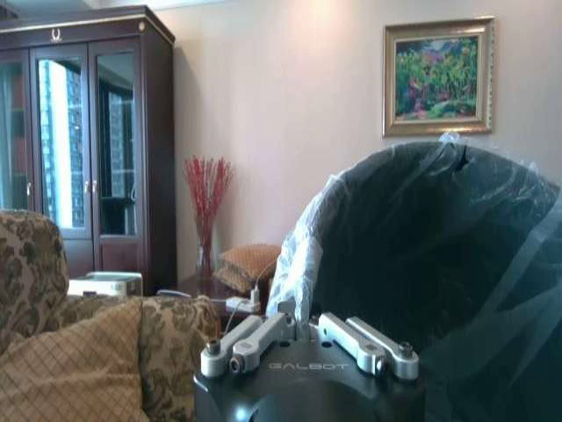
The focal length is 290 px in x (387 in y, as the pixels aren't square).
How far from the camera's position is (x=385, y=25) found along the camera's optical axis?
2.340m

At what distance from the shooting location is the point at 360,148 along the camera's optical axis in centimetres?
239.8

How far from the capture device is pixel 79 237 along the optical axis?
2.284 m

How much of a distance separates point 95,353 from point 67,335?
13.7 cm

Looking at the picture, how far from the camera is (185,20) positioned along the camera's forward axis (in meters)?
2.588

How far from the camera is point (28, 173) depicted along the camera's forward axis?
2.356 metres

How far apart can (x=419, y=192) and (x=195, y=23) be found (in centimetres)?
280.3

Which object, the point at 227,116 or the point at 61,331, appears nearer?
the point at 61,331

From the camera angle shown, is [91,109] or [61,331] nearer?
[61,331]

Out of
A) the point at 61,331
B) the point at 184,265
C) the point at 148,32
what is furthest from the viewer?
the point at 184,265

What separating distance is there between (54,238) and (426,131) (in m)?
2.509

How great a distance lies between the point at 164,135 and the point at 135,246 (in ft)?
2.436

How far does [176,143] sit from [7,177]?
1394mm

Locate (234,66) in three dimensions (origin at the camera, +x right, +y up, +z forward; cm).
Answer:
(-43.8, 97.1, 253.2)

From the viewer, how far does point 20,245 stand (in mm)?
1089

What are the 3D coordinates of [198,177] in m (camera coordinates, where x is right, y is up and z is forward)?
(-0.709, 0.216, 2.343)

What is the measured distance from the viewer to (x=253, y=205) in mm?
2516

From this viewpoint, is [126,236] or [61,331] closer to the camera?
[61,331]

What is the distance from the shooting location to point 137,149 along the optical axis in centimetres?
221.1

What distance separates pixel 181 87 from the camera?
8.563ft

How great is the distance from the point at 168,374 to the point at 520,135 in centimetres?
274.3

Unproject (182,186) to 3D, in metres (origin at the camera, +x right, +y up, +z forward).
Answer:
(-0.935, 0.174, 2.609)

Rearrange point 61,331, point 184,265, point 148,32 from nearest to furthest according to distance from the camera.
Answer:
1. point 61,331
2. point 148,32
3. point 184,265
